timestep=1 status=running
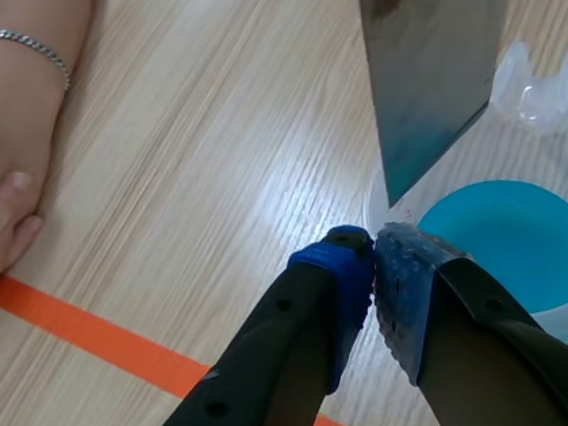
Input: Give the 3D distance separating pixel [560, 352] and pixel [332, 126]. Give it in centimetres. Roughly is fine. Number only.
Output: 27
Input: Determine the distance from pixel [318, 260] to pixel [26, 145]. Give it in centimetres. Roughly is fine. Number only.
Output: 34
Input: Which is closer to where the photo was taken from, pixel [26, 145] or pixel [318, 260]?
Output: pixel [318, 260]
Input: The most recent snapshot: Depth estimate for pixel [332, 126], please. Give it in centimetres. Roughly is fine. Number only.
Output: 33
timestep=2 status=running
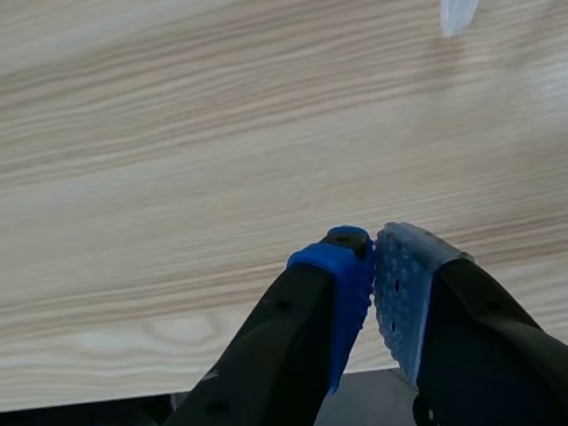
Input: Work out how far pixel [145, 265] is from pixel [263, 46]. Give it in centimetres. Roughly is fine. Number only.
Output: 13
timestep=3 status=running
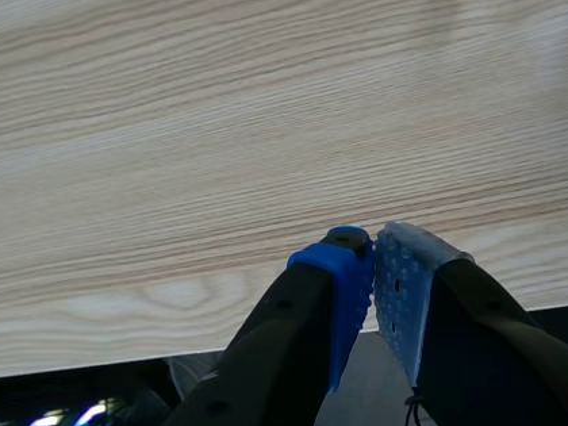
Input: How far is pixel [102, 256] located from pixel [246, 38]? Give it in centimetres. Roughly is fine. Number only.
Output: 13
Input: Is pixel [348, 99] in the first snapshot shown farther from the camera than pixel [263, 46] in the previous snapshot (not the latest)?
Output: yes
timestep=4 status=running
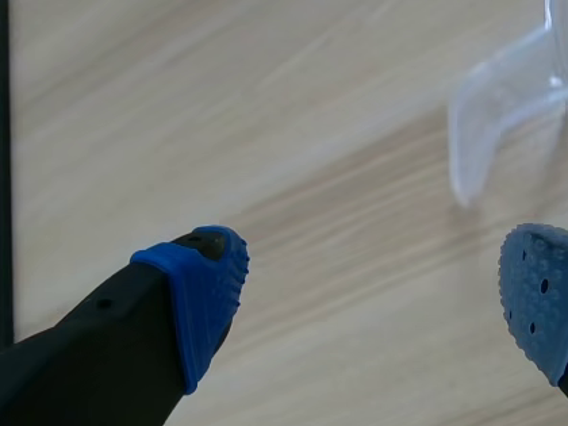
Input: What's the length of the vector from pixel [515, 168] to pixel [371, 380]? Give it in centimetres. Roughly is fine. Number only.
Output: 12
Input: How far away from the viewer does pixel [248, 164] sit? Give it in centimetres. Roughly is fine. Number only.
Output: 32
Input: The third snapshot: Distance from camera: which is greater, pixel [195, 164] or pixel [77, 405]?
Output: pixel [77, 405]
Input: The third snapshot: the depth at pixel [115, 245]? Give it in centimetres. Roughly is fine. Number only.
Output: 28
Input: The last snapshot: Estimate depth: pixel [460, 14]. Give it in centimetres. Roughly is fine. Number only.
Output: 29
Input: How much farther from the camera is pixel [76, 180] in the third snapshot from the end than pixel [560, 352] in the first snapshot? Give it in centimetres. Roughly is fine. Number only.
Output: 24
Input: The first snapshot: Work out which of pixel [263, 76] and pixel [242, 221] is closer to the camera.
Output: pixel [242, 221]
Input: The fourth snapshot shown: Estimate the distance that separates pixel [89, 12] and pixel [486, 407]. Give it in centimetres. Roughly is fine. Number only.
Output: 42
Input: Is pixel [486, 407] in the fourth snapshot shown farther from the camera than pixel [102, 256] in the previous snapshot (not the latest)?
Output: no
